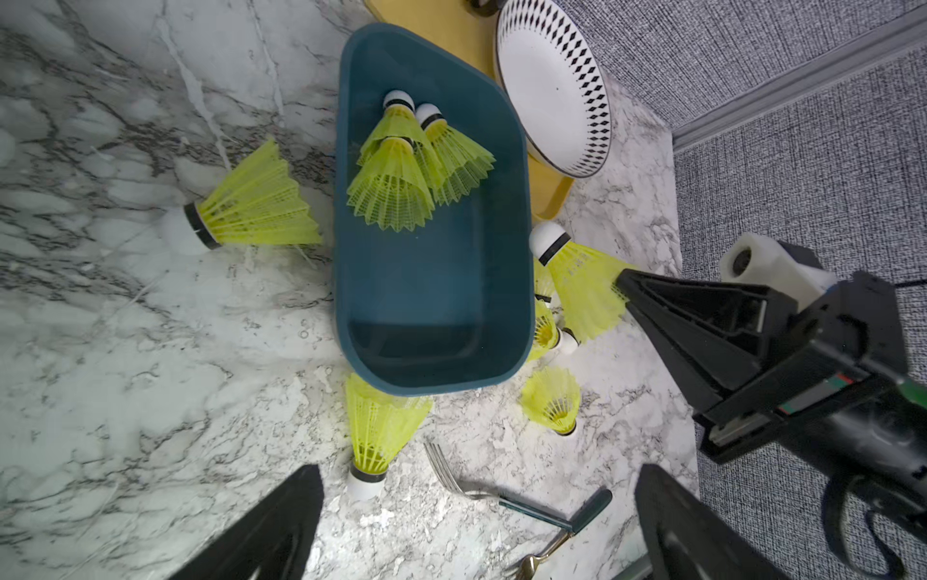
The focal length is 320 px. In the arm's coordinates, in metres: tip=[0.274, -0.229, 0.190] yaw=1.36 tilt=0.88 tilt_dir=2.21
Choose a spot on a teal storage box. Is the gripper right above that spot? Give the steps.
Teal storage box: at (431, 281)
Where the gripper would land: (319, 402)
Offset right in the picture ≈ 0.088 m
Offset up in the picture ≈ 0.092 m
Picture right, in the arm's axes = (cos(yaw), sin(yaw)) = (cos(1.36), sin(1.36)) = (0.209, 0.978)
Picture up, in the arm's axes = (-sin(yaw), cos(yaw)) = (-0.978, 0.209)
Move = offset right × picture right + offset up × picture up = 0.088 × (0.209, 0.978) + 0.092 × (-0.978, 0.209) = (-0.072, 0.105) m
Goal = tip + move = (0.274, -0.229) + (-0.072, 0.105) = (0.202, -0.124) m
Distance to move = √((-0.072)² + 0.105²) = 0.127 m
Lined up (within 0.02 m)? 0.127 ≥ 0.02, so no
